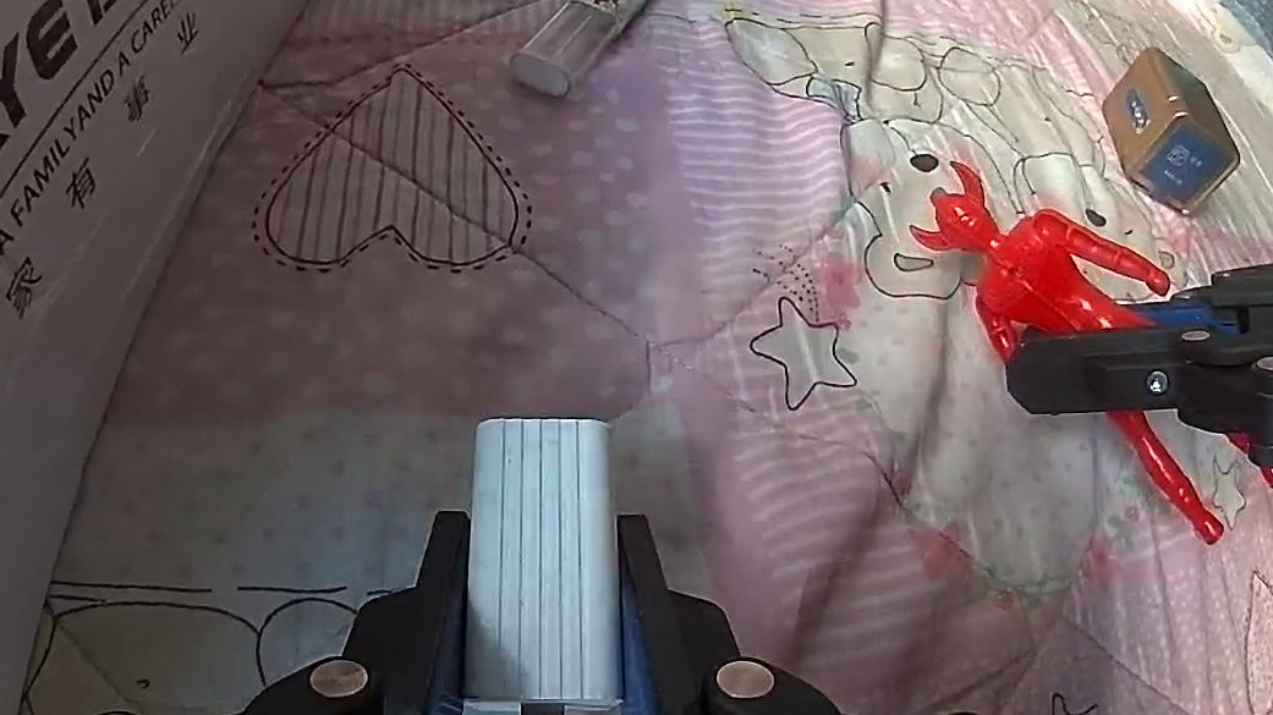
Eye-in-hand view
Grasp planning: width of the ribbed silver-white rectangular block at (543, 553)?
Just about 2.0 cm.
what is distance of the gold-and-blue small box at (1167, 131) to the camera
I'd estimate 22.4 cm.
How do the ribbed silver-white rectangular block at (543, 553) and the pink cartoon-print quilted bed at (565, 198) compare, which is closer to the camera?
The ribbed silver-white rectangular block is nearer.
